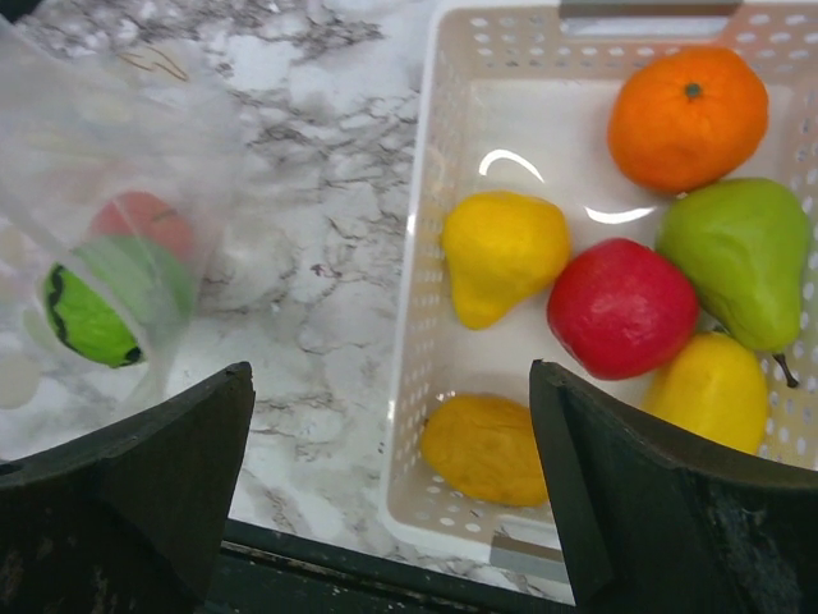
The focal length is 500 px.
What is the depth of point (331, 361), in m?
0.374
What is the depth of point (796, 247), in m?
0.239
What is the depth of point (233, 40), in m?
0.379
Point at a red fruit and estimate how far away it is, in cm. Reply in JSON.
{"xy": [623, 307], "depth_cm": 24.9}
